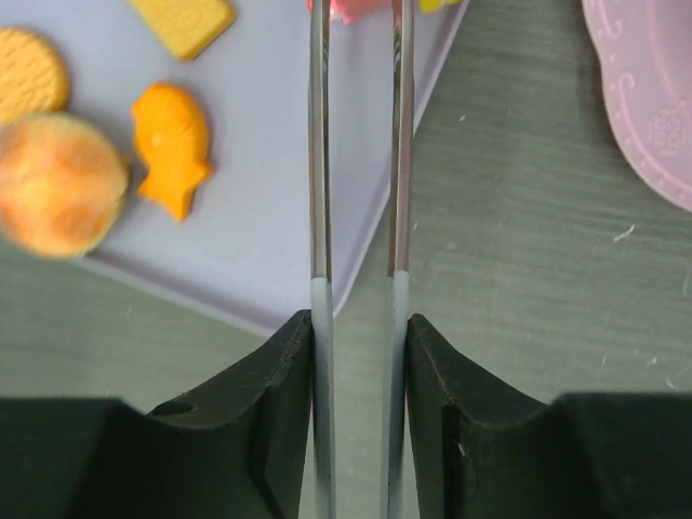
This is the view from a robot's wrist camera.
Q1. Give me the depth of the round biscuit at pixel (14,74). Report lengths in centimeters.
A1. 22.8

Q2. How far off is the bun at pixel (50,185) from whoever took this picture in centimeters?
A2. 21.1

Q3. Looking at this photo, would you say the surface at (359,475) is nearer to the camera than the orange fish at pixel (171,146)?
A3. no

Q4. How much larger is the depth of the surface at (536,218) than that of the surface at (225,390) in centimeters?
A4. 15.0

Q5. If I'm looking through this camera, how far away is the surface at (138,303) in centimeters?
A5. 25.9

Q6. What's the range from the camera to the surface at (11,249) in centimeters?
A6. 26.0

Q7. Give me the direct distance from the bun at pixel (50,185) to the orange fish at pixel (171,146). Report lengths in centimeters.
A7. 5.4

